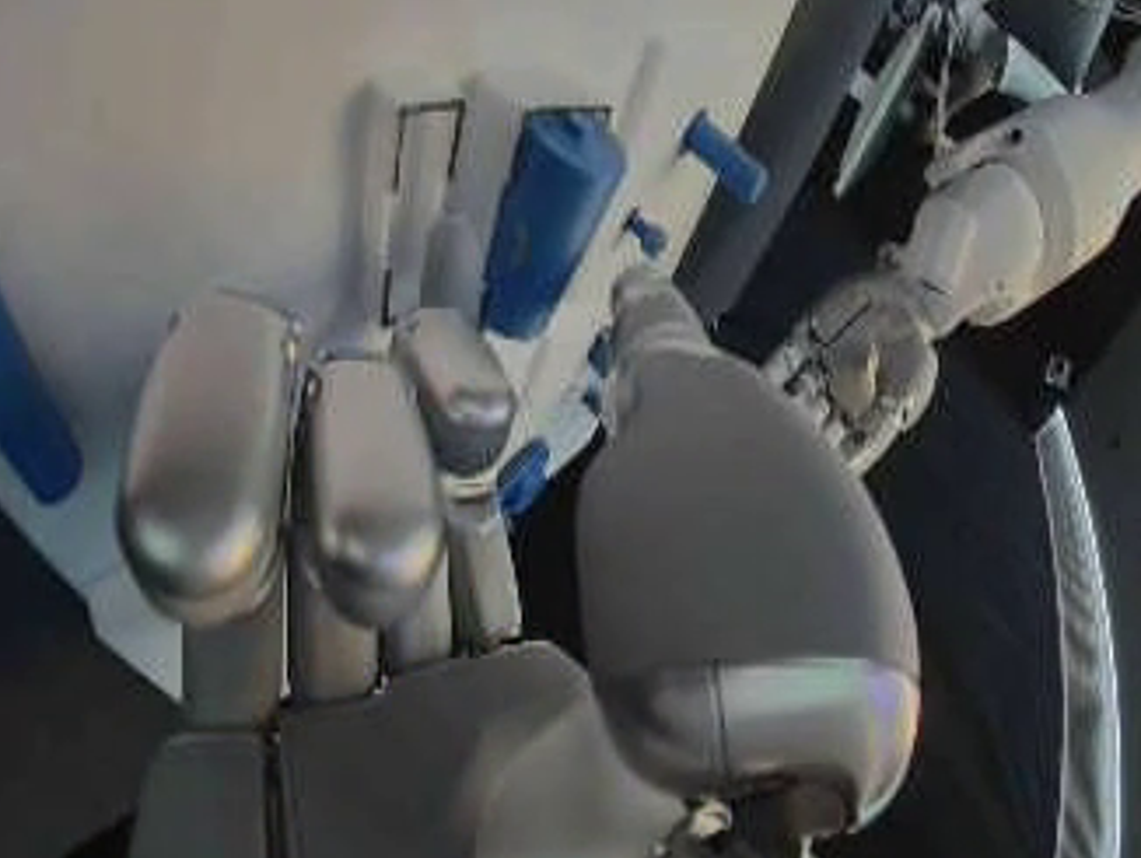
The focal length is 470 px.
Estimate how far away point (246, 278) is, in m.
0.10
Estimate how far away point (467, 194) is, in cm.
12.7
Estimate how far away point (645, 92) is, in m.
0.18
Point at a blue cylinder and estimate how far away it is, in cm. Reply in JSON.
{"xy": [547, 222], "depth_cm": 13.1}
